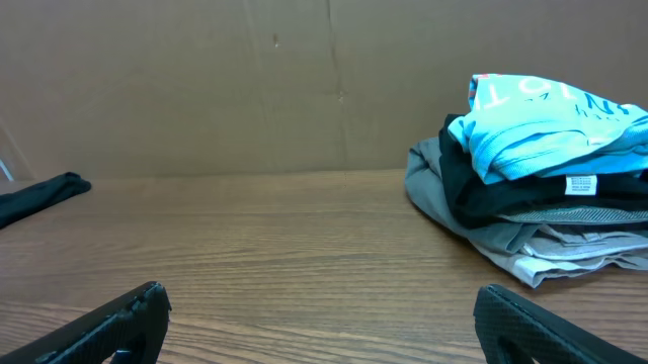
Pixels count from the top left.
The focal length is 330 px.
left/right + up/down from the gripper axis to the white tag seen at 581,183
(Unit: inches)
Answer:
Go 9.4 in to the right and 2.2 in down.
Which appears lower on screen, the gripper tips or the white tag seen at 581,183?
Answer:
The gripper tips are lower in the picture.
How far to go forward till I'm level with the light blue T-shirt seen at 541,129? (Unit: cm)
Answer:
About 24.2 cm along the axis.
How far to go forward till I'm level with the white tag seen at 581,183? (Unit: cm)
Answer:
Roughly 20.0 cm ahead of the tips.
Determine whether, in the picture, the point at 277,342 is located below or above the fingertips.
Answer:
The point at 277,342 appears below the fingertips in the picture.
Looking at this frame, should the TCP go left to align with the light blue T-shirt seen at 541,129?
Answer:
no
